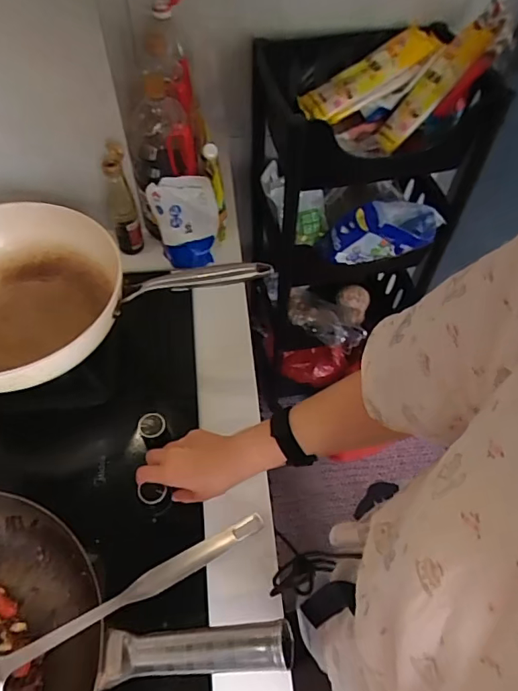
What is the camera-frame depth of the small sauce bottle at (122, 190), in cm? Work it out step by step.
Opposite edges: (106, 141), (133, 255)
True size parallel to the image plane ≈ 20.5 cm
Apparent size = sqrt((133 - 106)^2 + (255 - 141)^2) = 117 px
Focal length ≈ 480 px
Depth = focal length * true size / apparent size = 480 * 20.5 / 117 = 84.1 cm
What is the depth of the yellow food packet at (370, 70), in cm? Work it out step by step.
Opposite edges: (308, 118), (437, 37)
True size parallel to the image plane ≈ 31.4 cm
Apparent size = sqrt((437 - 308)^2 + (118 - 37)^2) = 152 px
Depth = focal length * true size / apparent size = 480 * 31.4 / 152 = 99.2 cm
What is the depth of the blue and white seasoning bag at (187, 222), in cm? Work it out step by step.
Opposite edges: (182, 176), (182, 268)
True size parallel to the image plane ≈ 16.6 cm
Apparent size = 268 - 176 = 92 px
Depth = focal length * true size / apparent size = 480 * 16.6 / 92 = 86.6 cm
